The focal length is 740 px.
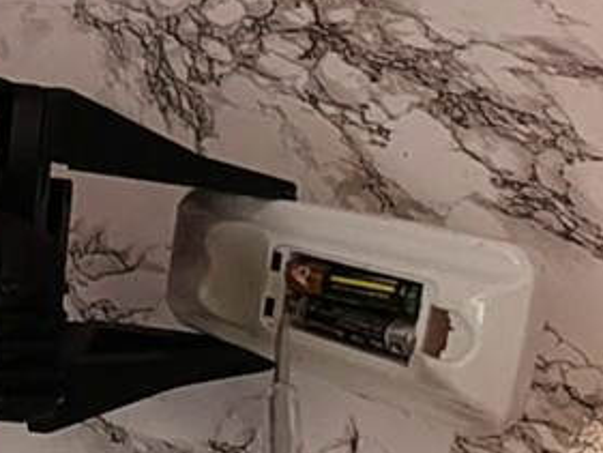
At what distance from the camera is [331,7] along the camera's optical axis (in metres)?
0.408

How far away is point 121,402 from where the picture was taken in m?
0.207

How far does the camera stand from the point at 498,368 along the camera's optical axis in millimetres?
168

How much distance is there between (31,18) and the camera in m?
0.445

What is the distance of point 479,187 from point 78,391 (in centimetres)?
20.8

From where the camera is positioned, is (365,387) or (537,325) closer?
(537,325)

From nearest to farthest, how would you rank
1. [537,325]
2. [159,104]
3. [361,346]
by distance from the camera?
[537,325] < [361,346] < [159,104]

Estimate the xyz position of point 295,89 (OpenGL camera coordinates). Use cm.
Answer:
(-0.3, 7.1, -37.9)

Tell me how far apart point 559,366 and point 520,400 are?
0.124 meters

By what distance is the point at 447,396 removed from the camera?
175 millimetres

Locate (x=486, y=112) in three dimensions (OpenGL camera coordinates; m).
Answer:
(0.091, 0.056, -0.355)

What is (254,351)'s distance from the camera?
0.223 m

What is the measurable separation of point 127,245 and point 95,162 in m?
0.151

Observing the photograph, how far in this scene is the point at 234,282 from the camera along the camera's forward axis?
223 mm

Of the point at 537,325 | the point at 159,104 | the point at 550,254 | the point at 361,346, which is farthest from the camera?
the point at 159,104

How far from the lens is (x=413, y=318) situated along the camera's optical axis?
7.22 inches

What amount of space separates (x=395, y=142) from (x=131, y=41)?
0.563 feet

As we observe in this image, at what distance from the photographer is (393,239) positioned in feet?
0.621

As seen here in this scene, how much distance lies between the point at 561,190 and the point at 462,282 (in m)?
0.176

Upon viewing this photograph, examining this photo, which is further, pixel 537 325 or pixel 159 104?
pixel 159 104

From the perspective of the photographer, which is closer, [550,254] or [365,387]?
[365,387]

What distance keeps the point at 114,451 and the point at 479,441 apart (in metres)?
0.149

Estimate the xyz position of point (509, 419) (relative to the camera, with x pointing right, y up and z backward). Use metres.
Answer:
(0.051, -0.046, -0.171)
